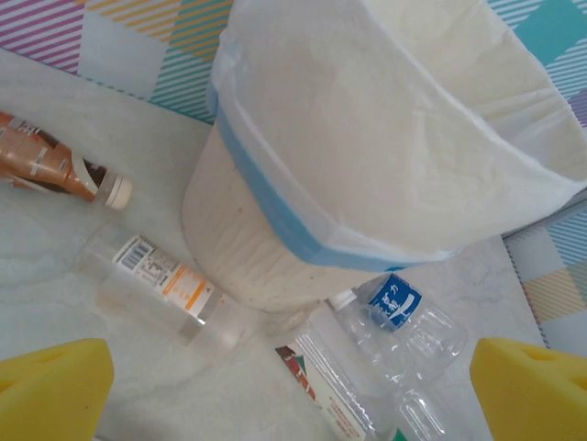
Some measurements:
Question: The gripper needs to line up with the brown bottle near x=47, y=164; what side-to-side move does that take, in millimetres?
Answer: 209 millimetres left

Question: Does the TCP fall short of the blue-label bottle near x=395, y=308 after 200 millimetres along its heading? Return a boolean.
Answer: true

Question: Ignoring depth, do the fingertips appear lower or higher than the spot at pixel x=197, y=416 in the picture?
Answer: higher

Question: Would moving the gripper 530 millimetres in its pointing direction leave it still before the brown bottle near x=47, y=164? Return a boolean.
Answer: false

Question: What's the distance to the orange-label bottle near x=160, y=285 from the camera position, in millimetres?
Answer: 298 millimetres

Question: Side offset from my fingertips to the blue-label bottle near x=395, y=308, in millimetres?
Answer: 131 millimetres right

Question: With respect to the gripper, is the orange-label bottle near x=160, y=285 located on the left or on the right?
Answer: left

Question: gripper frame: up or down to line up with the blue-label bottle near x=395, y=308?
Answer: down

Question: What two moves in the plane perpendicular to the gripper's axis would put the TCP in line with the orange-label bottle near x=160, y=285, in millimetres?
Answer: 107 millimetres left, 106 millimetres down

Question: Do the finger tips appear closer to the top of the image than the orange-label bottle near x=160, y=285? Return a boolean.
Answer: false

